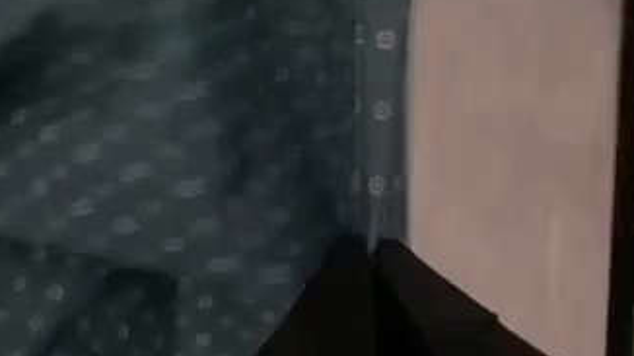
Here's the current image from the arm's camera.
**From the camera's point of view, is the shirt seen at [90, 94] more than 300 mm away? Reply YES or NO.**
NO

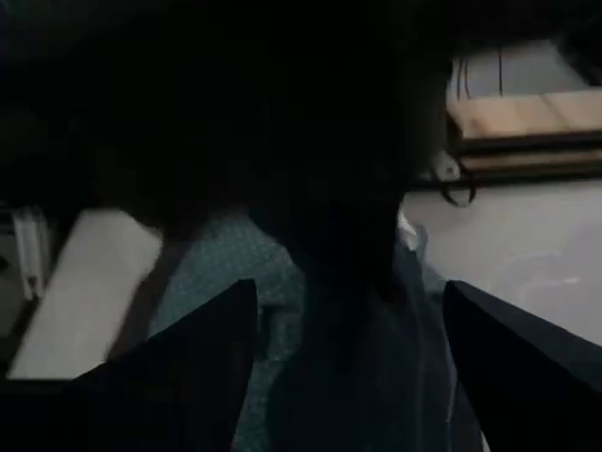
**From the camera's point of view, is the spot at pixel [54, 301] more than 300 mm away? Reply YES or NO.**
YES

